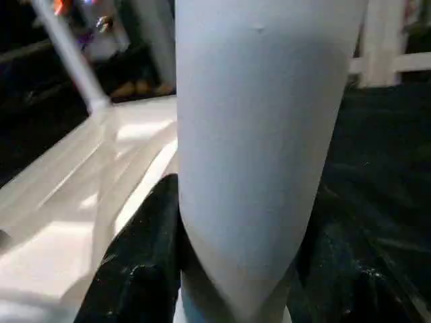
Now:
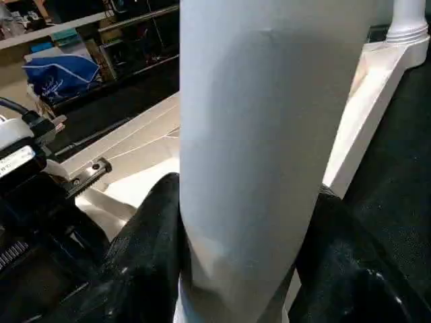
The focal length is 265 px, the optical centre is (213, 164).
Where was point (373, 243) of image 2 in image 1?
on the gripper
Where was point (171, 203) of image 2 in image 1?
on the gripper
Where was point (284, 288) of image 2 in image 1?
on the gripper
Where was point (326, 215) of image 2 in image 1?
on the gripper
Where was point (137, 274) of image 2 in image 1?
on the gripper
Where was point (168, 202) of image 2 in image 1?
on the gripper
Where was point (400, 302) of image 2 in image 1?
on the gripper
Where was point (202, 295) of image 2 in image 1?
on the gripper
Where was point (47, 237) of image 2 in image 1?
out of view
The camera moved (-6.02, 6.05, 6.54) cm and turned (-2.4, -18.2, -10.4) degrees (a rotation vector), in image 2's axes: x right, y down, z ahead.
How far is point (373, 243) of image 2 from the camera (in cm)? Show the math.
Match in image 1: it moves with the camera, so can't triangulate
Depth by eye ≈ 5.8 cm
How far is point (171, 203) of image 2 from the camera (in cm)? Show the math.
Match in image 1: it moves with the camera, so can't triangulate
Depth by eye ≈ 6.9 cm
